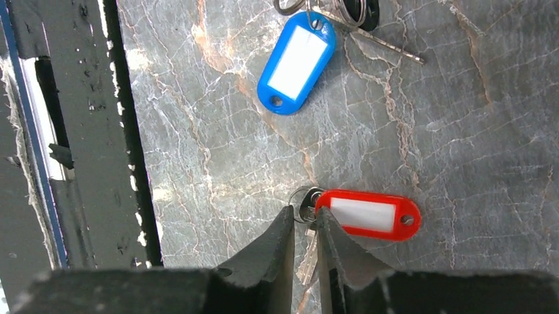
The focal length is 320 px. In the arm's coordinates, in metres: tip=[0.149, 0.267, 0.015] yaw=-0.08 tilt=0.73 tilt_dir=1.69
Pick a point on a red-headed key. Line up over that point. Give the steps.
Red-headed key: pixel (380, 216)
Where the gripper would land: (307, 208)
Offset right in the image ~ 0.034 m
Offset up in the image ~ 0.000 m
Image right, in the arm's axes = (cos(yaw), sin(yaw)) = (cos(-0.08), sin(-0.08)) = (0.997, -0.080)
Image up, in the arm's axes = (-sin(yaw), cos(yaw)) = (0.080, 0.997)
Move = offset right * image right + offset up * image up = 0.034 * (0.997, -0.080) + 0.000 * (0.080, 0.997) = (0.034, -0.003) m
Target = tip + move = (0.149, 0.267) + (0.034, -0.003) = (0.183, 0.264) m
Length of the move = sqrt(0.034**2 + (-0.003)**2) = 0.034 m
Already lined up (within 0.02 m)? 0.034 >= 0.02, so no
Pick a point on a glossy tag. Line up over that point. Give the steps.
Glossy tag: pixel (304, 47)
Where the gripper would land: (307, 208)
Offset right in the image ~ 0.001 m
Offset up in the image ~ 0.072 m
Image right, in the arm's axes = (cos(yaw), sin(yaw)) = (cos(-0.08), sin(-0.08)) = (0.997, -0.080)
Image up, in the arm's axes = (-sin(yaw), cos(yaw)) = (0.080, 0.997)
Move = offset right * image right + offset up * image up = 0.001 * (0.997, -0.080) + 0.072 * (0.080, 0.997) = (0.007, 0.072) m
Target = tip + move = (0.149, 0.267) + (0.007, 0.072) = (0.156, 0.339) m
Length of the move = sqrt(0.007**2 + 0.072**2) = 0.072 m
Already lined up (within 0.02 m)? 0.072 >= 0.02, so no
